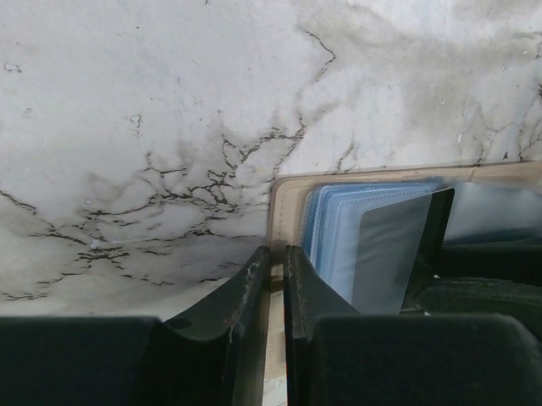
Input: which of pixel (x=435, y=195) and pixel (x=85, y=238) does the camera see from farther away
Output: Pixel (x=435, y=195)
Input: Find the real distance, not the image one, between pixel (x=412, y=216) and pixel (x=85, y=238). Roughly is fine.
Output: 5 inches
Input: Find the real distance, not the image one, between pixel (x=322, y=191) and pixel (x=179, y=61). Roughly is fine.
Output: 3 inches
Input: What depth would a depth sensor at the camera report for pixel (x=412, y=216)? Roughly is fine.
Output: 7 inches
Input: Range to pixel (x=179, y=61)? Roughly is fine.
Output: 4 inches
